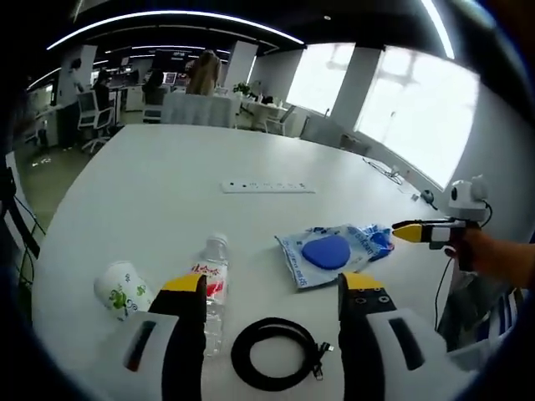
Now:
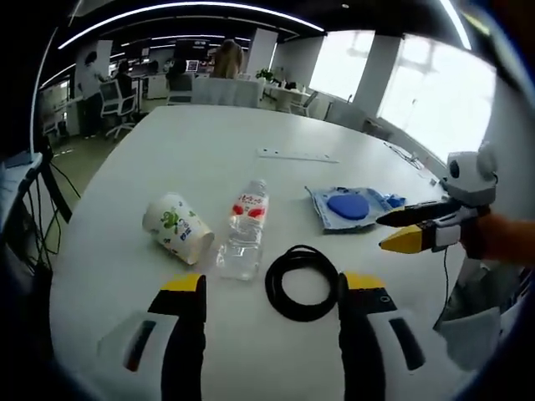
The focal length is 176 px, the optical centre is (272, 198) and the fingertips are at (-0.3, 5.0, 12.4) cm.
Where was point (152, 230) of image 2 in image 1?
[104, 304]
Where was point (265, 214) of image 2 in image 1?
[223, 288]
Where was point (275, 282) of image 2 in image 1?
[242, 358]
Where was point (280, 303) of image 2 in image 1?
[249, 378]
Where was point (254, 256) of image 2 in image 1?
[217, 329]
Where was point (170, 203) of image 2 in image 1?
[116, 278]
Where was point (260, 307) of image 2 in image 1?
[228, 383]
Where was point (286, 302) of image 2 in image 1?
[256, 377]
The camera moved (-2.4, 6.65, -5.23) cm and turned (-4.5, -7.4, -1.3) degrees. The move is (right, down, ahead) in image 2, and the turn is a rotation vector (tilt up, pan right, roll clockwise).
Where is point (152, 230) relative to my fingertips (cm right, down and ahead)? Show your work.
Match in image 1: (104, 304)
Lens distortion: too large to triangulate
Depth ≈ 18.3 cm
Right of the camera ≈ -15.1 cm
Down from the camera ≈ 4.0 cm
From the fingertips = (right, down, depth) − fingertips = (-15.1, 4.0, 18.3) − (-0.3, 5.0, 12.4) = (-14.8, -1.0, 5.9) cm
Between the fingers? no
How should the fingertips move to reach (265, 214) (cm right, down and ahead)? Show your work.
Match in image 1: (223, 288)
Lens distortion: too large to triangulate
Depth ≈ 24.5 cm
Right of the camera = (x − centre x) × depth ÷ focal length = (265 − 272) × 24.5 ÷ 176 = -1.0 cm
Down from the camera = (y − centre y) × depth ÷ focal length = (214 − 198) × 24.5 ÷ 176 = 2.2 cm
From the fingertips = (right, down, depth) − fingertips = (-1.0, 2.2, 24.5) − (-0.3, 5.0, 12.4) = (-0.7, -2.8, 12.1) cm
Between the fingers? no
